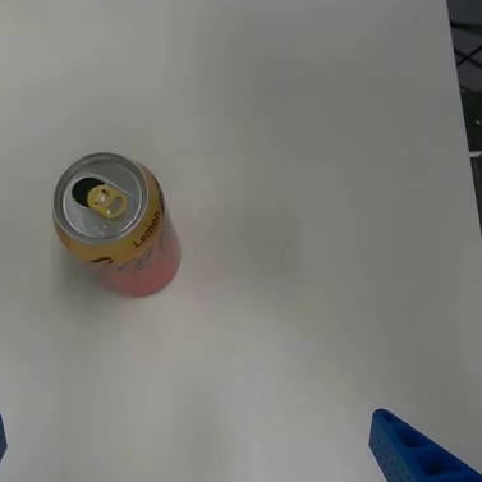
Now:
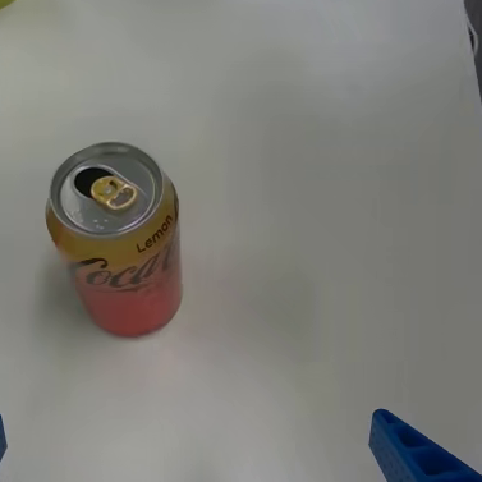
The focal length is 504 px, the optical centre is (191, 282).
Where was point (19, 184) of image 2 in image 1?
[18, 168]
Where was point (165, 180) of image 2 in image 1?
[148, 180]
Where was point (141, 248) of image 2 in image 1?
[138, 243]
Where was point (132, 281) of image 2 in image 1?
[135, 265]
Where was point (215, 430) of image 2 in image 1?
[223, 364]
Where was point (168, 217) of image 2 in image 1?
[156, 213]
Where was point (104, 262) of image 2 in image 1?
[109, 260]
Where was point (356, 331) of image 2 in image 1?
[334, 263]
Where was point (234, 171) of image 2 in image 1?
[211, 125]
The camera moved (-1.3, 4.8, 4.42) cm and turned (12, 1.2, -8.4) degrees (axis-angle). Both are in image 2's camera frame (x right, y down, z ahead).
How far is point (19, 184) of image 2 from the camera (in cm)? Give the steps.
Same point in image 1: (18, 168)
Lens distortion: small
With the camera's turn undone = (18, 168) rotated by (-12, -1.2, 8.4) degrees = (22, 251)
Shift in y = 251 − 184 = 67 px
Pixels from centre = 251 − 282 = -31 px
Depth = (focal length × move down − pixels from centre × move ahead) / shift = (504 × 4.8 − (-31) × 4.42) / 67 = (2419.2 − (-137.02)) / 67 = 2556.22 / 67 = 38.2 cm
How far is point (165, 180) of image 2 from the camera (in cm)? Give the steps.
Same point in image 1: (148, 180)
Lens distortion: small
With the camera's turn undone = (148, 180) rotated by (-12, -1.2, 8.4) degrees = (146, 281)
Shift in y = 281 − 180 = 101 px
Pixels from centre = 281 − 282 = -1 px
Depth = (focal length × move down − pixels from centre × move ahead) / shift = (504 × 4.8 − (-1) × 4.42) / 101 = (2419.2 − (-4.42)) / 101 = 2423.62 / 101 = 24.0 cm
